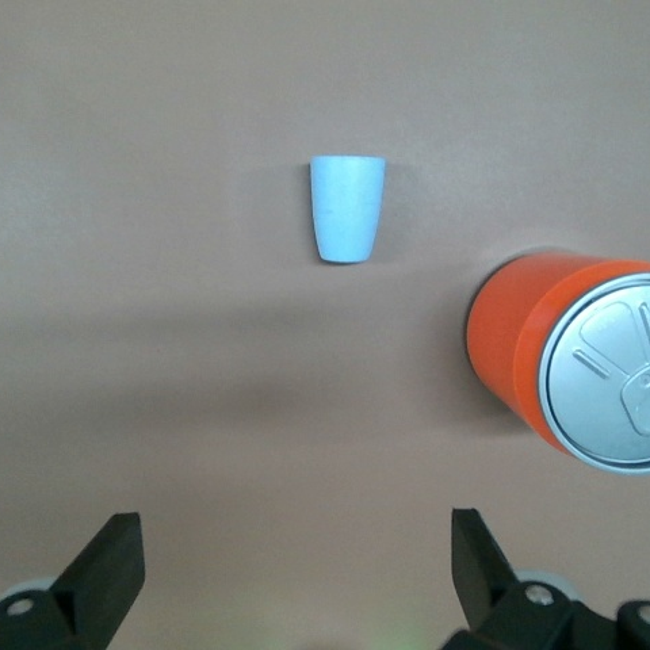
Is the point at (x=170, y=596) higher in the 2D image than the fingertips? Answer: no
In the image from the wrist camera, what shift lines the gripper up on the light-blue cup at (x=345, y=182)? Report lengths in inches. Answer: right 1.1, then up 6.3
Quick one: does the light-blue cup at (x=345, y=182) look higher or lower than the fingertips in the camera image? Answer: higher
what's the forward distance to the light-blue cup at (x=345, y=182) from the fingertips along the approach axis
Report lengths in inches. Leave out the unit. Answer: 14.5
